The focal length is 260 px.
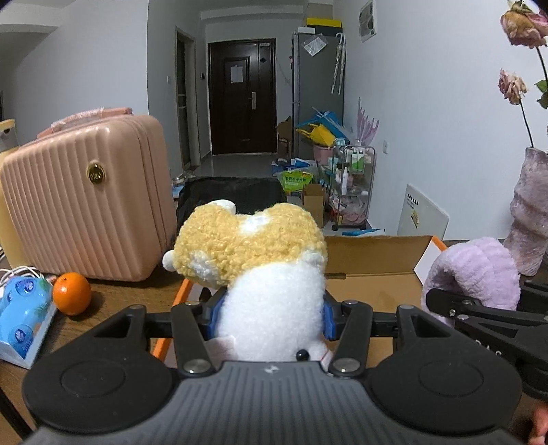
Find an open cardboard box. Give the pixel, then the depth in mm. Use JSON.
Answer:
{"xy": [373, 264], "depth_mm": 354}

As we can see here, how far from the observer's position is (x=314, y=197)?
1981 millimetres

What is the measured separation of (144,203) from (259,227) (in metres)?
0.23

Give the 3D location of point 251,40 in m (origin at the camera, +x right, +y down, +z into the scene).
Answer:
(-0.370, -3.230, 3.520)

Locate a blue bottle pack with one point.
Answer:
(24, 307)

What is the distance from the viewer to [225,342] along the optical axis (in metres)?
0.10

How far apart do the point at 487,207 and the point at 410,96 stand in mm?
810

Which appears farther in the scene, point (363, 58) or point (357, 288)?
point (363, 58)

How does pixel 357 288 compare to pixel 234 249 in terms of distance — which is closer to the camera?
pixel 234 249

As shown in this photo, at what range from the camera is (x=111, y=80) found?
6.253ft

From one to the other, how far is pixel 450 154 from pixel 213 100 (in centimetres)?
414.8

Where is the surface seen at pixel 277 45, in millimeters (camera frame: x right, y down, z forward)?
(82, -3121, 3558)

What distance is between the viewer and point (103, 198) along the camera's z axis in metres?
0.26

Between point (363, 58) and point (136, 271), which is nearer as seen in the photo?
point (136, 271)

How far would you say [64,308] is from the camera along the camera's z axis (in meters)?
0.25

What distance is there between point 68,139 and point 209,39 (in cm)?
462.0

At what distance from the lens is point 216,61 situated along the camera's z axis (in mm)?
3707

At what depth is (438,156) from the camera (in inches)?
37.68

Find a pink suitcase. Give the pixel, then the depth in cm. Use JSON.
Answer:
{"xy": [85, 198], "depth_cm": 26.2}

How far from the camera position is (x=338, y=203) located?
196.8 centimetres
